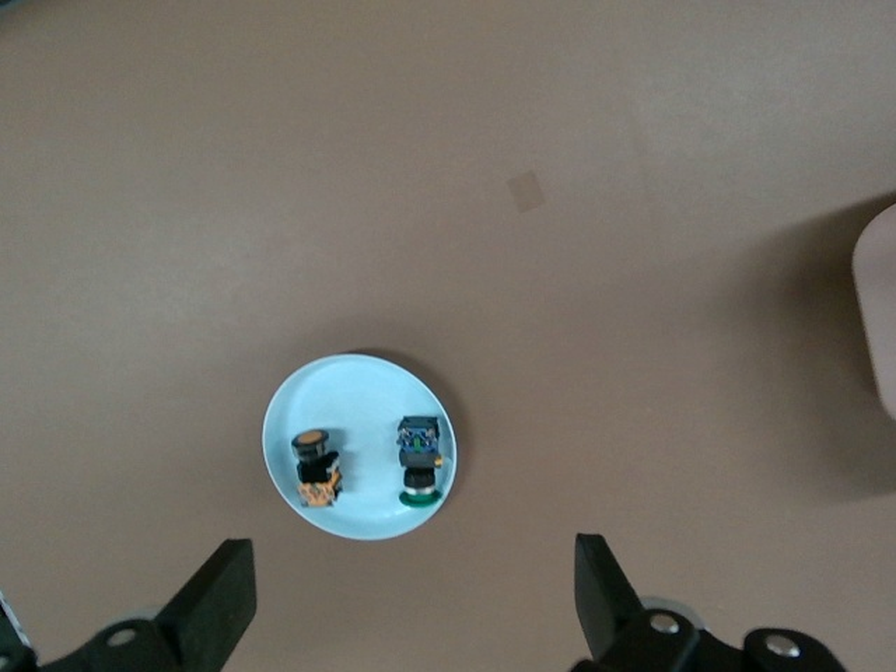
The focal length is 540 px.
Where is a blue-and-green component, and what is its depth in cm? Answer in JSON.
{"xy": [417, 430], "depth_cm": 48.5}
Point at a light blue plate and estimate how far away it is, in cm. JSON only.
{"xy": [356, 398], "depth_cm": 51.0}
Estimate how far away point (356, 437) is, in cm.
52.0
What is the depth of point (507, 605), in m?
0.545
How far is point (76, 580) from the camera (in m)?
0.599
